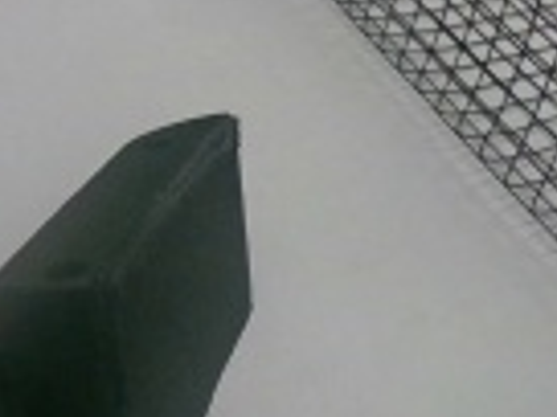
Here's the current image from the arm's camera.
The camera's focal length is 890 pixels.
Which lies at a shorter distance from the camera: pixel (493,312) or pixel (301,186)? pixel (493,312)
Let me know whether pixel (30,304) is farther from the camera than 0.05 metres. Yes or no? yes
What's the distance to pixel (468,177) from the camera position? 0.274 metres
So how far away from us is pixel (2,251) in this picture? 0.242 metres
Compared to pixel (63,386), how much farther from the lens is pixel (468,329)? 0.147 metres
